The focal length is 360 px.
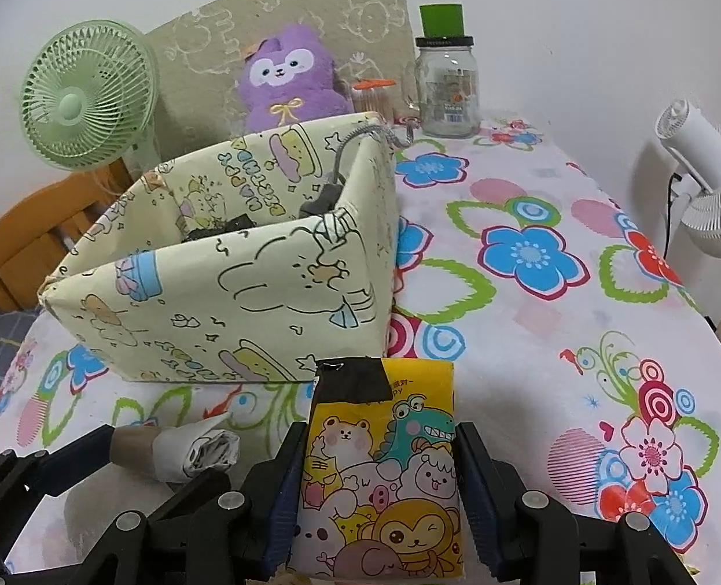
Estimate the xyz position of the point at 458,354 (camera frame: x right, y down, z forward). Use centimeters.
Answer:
(5.2, 3.3, 18.4)

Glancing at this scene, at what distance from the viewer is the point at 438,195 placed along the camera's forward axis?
12.25 inches

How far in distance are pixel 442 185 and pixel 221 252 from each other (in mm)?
256

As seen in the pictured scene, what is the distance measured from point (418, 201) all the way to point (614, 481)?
26.2 cm

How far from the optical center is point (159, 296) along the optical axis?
138 millimetres

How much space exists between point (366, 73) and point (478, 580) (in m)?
0.60

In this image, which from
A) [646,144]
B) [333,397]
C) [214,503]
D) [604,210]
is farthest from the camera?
[646,144]

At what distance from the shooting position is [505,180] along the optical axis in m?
0.32

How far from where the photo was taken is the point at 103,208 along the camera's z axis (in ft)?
2.03

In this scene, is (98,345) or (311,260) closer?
(311,260)

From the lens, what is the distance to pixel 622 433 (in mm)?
128

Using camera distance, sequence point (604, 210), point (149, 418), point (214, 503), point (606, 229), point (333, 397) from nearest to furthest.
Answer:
point (214, 503)
point (333, 397)
point (149, 418)
point (606, 229)
point (604, 210)

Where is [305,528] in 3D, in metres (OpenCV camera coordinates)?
(-0.016, 0.064, 0.082)

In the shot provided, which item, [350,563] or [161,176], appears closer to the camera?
[350,563]

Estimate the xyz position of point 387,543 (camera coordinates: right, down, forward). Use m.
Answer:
(0.006, 0.065, 0.076)

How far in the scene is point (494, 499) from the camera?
6.8cm

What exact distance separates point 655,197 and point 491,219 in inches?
24.90

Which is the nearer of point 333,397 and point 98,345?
point 333,397

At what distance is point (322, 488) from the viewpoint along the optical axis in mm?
90

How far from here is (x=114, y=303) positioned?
14.1 cm

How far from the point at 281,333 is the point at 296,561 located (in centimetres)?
9.5

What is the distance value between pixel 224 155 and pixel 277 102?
218mm

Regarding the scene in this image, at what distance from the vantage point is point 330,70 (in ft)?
1.39
